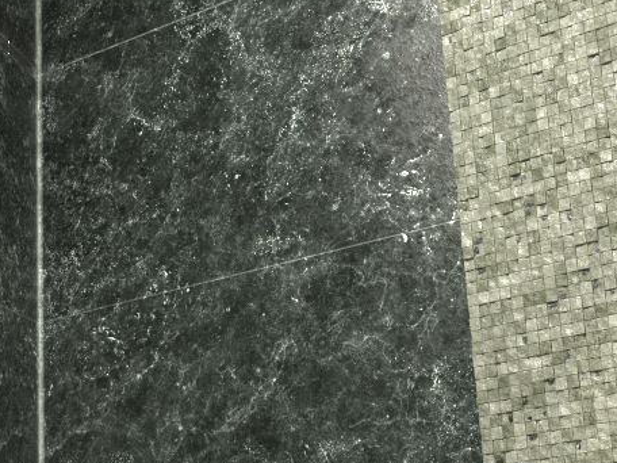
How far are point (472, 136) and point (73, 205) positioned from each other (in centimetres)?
97

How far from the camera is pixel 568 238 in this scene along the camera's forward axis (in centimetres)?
186

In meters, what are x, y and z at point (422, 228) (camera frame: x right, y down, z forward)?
(0.20, -0.01, 2.04)

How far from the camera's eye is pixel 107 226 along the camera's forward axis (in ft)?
8.26

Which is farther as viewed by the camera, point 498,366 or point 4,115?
point 4,115

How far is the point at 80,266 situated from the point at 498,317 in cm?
101

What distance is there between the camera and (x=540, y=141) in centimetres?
192

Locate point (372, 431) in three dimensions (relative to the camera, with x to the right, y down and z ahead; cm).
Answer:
(11, 34, 202)

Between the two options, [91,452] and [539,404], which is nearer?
[539,404]

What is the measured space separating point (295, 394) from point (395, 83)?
0.59 meters

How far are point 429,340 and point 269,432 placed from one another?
0.37 m

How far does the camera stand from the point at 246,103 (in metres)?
2.35

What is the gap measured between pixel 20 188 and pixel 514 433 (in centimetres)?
125

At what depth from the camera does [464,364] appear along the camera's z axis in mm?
1932

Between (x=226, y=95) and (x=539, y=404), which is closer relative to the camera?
(x=539, y=404)

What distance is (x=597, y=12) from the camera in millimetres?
1906

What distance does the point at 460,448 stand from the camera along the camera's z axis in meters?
1.91

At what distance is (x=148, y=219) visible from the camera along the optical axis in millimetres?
2448

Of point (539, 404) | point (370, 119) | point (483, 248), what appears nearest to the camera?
point (539, 404)

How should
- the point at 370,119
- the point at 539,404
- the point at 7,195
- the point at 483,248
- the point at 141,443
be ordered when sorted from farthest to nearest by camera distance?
the point at 7,195, the point at 141,443, the point at 370,119, the point at 483,248, the point at 539,404

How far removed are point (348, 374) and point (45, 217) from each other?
0.89m

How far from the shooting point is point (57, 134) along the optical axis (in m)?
2.67

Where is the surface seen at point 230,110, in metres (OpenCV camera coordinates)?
(-0.15, -0.24, 2.37)
